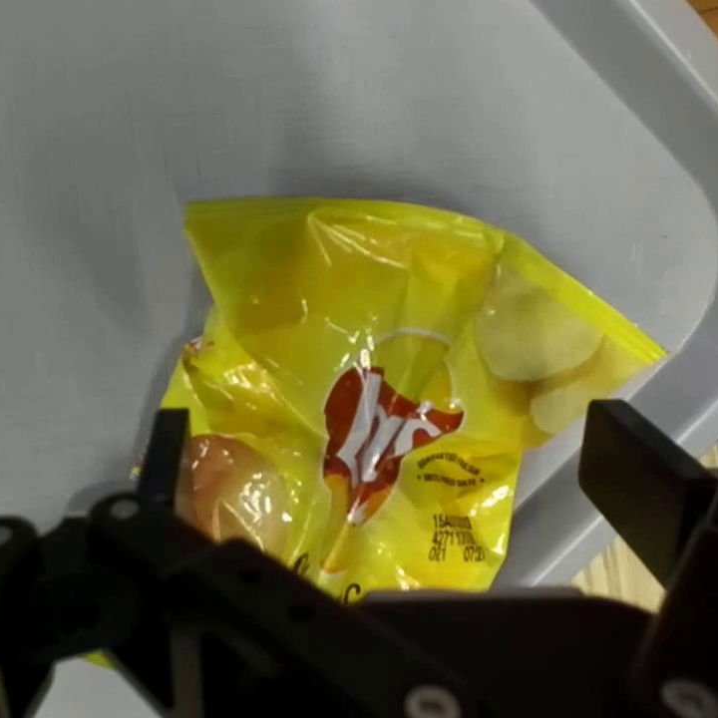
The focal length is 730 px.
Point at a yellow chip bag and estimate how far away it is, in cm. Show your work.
Position in the image: (406, 350)
Opposite edges: (172, 376), (566, 425)
Span in pixels = √((566 − 172)² + (425 − 376)²) = 397 px
Actual span ≈ 10.5 cm
Depth = focal length × actual span / span in pixels = 730 × 10.5 / 397 = 19.3 cm
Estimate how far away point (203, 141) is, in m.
0.192
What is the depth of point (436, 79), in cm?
19.2
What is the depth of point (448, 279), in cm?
17.4
